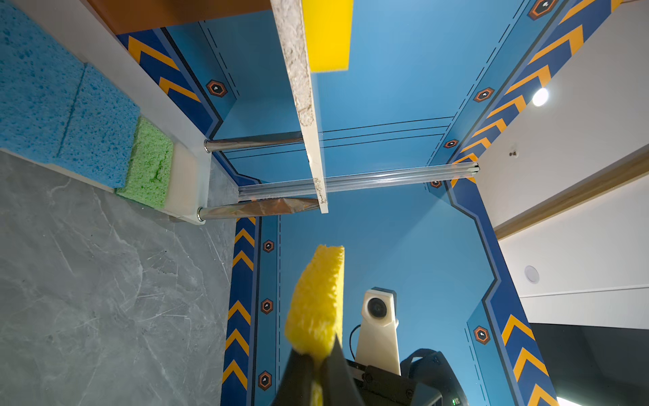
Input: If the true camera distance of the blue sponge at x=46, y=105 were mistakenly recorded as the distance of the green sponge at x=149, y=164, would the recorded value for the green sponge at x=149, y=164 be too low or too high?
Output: too low
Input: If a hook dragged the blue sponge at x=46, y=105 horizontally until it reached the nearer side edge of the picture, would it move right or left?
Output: left
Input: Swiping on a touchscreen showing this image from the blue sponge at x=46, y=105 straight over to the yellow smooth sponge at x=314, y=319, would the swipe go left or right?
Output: right
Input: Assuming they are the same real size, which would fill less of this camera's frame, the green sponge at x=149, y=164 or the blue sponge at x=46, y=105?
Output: the green sponge
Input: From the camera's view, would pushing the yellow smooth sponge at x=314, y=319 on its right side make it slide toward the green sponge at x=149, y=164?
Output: yes
